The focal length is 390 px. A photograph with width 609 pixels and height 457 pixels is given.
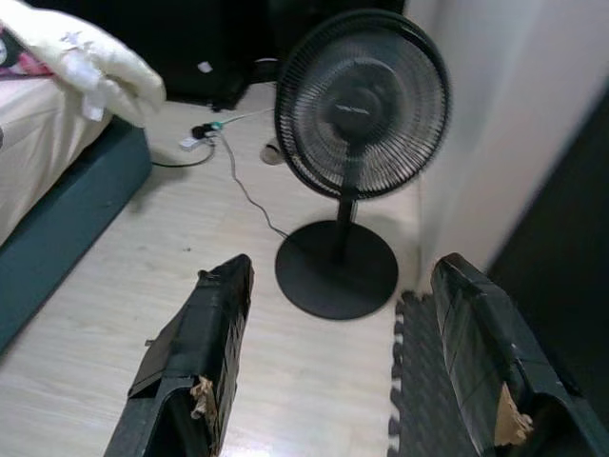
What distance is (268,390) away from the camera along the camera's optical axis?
2.687 feet

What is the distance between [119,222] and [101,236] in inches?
2.63

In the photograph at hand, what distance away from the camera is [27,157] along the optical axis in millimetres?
784

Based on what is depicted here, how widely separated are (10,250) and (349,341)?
753mm

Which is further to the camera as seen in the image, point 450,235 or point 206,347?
point 450,235

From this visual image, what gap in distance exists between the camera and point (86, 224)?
39.73 inches

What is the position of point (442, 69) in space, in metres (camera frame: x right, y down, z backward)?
(0.230, -0.258, -0.644)

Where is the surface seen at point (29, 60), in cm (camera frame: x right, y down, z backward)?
(-57.3, -33.9, -80.4)

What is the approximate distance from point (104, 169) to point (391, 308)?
2.730ft

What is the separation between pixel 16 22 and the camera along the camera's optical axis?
2.520 ft

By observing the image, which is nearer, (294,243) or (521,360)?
(521,360)

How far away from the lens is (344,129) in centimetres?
72.1

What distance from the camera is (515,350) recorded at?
6.8cm

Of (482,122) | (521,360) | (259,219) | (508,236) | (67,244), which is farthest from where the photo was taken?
(259,219)

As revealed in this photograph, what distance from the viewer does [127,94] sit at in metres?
0.965

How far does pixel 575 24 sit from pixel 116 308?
3.386ft

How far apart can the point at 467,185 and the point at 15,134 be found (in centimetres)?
88.2

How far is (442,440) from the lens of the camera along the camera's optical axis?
2.449ft

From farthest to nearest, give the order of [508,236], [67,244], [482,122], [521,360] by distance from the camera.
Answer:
[67,244] > [508,236] > [482,122] > [521,360]

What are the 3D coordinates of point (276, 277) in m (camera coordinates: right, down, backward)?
(-0.073, 0.142, -1.008)

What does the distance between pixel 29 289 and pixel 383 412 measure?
2.716 feet

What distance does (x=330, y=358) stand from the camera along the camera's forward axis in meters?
0.869

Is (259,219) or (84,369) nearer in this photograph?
(84,369)
